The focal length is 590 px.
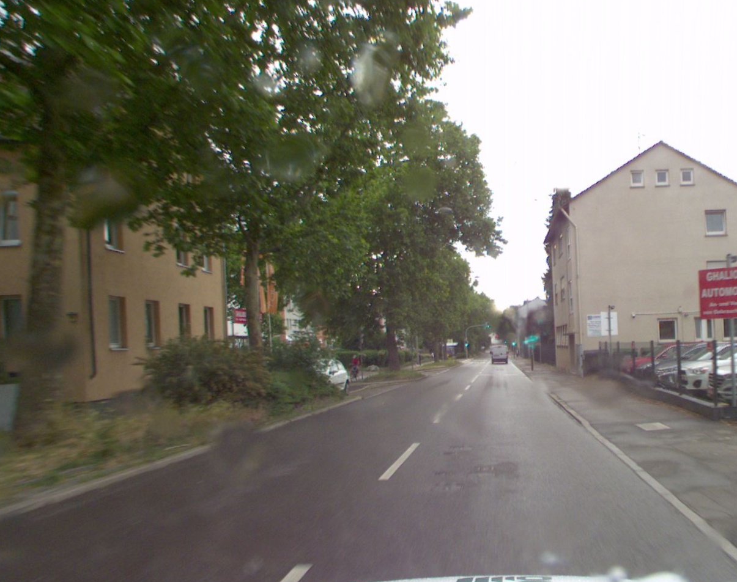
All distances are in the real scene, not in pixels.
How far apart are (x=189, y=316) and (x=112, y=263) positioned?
470 centimetres

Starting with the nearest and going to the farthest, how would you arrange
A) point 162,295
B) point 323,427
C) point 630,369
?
point 323,427 < point 630,369 < point 162,295

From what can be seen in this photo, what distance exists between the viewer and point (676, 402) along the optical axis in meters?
12.9

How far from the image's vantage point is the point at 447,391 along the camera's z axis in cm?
2387

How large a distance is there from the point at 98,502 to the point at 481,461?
15.0ft

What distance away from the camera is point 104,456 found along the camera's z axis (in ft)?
29.2

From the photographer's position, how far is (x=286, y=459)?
9.20 m

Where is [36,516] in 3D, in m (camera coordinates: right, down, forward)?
(-3.22, 2.27, 6.62)

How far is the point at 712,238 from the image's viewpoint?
98.5 ft

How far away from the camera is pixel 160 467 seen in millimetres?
8944

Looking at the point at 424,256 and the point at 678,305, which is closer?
the point at 678,305

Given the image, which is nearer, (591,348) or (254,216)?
(254,216)

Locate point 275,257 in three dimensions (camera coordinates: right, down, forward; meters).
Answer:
(-2.63, -0.94, 19.43)

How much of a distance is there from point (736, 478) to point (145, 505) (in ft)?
21.3

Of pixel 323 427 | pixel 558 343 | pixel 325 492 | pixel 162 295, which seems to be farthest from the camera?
pixel 558 343

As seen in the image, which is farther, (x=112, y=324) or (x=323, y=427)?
(x=112, y=324)

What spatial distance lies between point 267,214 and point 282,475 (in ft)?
26.7

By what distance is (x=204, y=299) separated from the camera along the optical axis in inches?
1011

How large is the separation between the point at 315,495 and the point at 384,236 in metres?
28.1

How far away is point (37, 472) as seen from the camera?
309 inches

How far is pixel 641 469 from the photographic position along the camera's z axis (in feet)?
22.7

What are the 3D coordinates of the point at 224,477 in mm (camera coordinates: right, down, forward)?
(-1783, 2410, 8088)

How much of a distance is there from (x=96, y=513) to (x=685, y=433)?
8.47 meters
